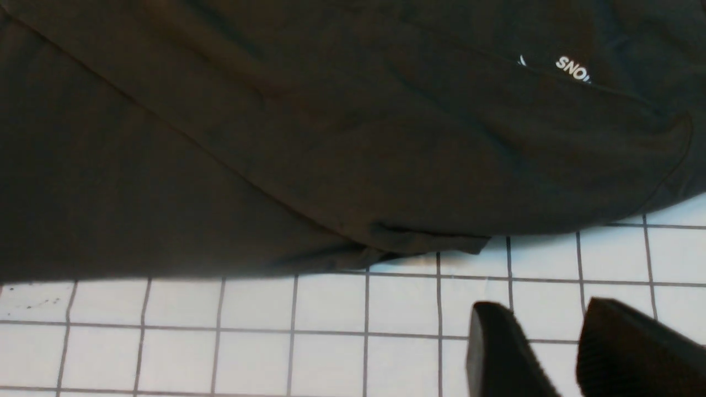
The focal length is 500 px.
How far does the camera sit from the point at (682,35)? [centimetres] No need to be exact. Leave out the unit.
38
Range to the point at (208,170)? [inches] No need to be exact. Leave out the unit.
14
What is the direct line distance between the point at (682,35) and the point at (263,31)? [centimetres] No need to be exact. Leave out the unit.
32
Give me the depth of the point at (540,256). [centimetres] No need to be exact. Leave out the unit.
34
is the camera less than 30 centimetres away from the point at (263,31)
No.
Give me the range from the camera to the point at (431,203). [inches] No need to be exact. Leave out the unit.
13
